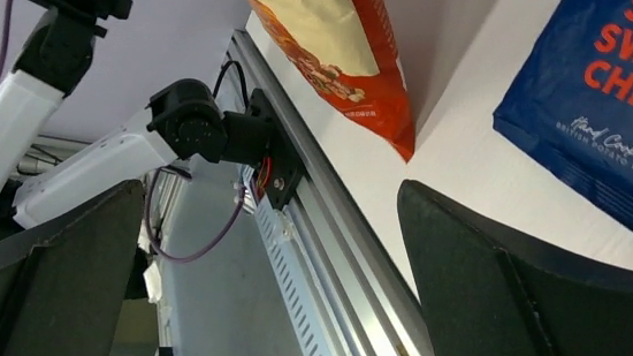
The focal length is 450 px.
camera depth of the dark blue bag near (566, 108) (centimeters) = 23
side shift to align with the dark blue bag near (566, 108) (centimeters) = right 15
